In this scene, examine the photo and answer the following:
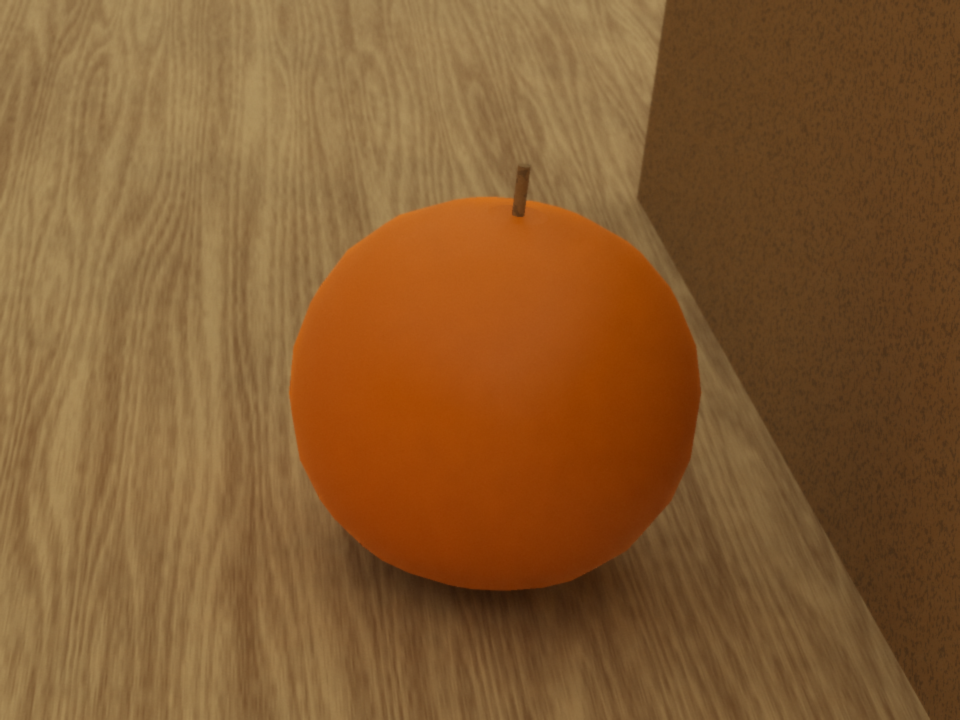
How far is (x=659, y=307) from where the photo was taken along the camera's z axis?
1.645 feet

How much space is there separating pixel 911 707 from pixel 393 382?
0.118 metres

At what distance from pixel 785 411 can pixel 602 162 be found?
216 millimetres

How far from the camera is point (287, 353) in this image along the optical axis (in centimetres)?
62.8

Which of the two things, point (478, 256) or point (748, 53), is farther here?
point (748, 53)

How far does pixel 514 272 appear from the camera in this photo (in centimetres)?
48.8

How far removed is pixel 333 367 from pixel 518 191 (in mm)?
50

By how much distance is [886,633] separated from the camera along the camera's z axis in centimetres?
52.3

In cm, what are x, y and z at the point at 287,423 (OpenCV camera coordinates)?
(-4.4, 1.4, 58.9)

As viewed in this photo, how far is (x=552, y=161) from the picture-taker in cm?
80.0

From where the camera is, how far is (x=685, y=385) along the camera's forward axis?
0.503 m

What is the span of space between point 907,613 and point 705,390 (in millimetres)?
137

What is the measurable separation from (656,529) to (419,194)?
0.220 meters

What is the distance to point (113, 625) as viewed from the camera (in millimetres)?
491

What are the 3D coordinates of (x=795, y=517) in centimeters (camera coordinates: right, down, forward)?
(7.0, 3.5, 57.4)

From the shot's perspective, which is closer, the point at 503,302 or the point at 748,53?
the point at 503,302

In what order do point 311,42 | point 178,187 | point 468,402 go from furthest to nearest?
point 311,42 → point 178,187 → point 468,402

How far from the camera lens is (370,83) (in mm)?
857

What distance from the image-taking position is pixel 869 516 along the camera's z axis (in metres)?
0.538

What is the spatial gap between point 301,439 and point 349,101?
34.1 cm

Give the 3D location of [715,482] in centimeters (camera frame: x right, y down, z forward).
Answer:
(5.3, 2.8, 58.6)

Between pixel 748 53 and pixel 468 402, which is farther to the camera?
pixel 748 53

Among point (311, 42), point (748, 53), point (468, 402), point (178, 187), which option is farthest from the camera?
point (311, 42)
